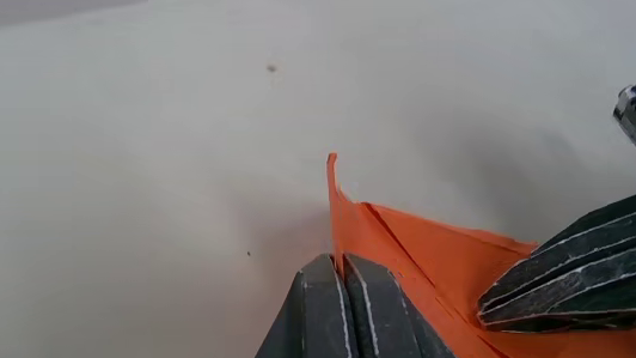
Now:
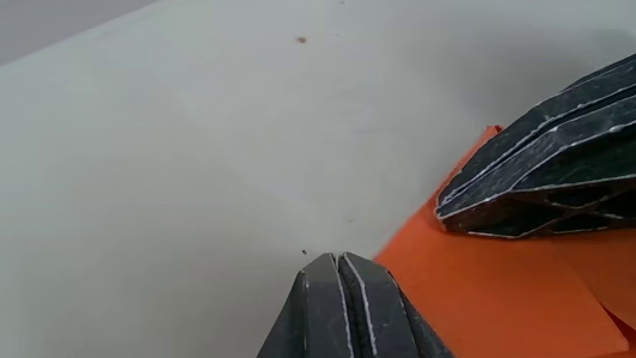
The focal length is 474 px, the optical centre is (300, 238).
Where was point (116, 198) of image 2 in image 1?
[94, 185]
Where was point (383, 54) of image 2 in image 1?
[339, 98]
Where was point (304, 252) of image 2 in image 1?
[248, 253]
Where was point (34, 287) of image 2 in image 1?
[14, 254]
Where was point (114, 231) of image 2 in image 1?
[91, 215]
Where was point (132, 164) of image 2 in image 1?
[110, 156]
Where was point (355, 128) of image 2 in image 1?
[307, 160]
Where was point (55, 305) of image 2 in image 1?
[34, 273]
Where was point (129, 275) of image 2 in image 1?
[103, 256]
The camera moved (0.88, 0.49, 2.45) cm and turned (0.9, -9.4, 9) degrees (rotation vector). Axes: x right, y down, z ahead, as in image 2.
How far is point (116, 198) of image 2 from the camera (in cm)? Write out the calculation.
Match in image 1: (94, 185)
Lens distortion: small
Without the rotation = (94, 185) rotated by (-0.9, 9.4, -9) degrees = (176, 220)
Disparity in x = 176 - 116 = 60 px
Pixels from centre = 176 - 300 = -124 px
Depth = (focal length · move right - pixels from centre · move ahead) / disparity = (474 · 0.88 - (-124) · 2.45) / 60 = (417.12 - (-303.8)) / 60 = 720.92 / 60 = 12.0 cm
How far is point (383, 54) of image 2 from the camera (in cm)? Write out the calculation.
Match in image 1: (339, 98)
Lens distortion: small
Without the rotation = (339, 98) rotated by (-0.9, 9.4, -9) degrees = (396, 92)
Disparity in y = 92 - 54 = 38 px
Pixels from centre = 92 - 238 = -146 px
Depth = (focal length · move down - pixels from centre · move ahead) / disparity = (474 · 0.49 - (-146) · 2.45) / 38 = (232.26 - (-357.7)) / 38 = 589.96 / 38 = 15.5 cm
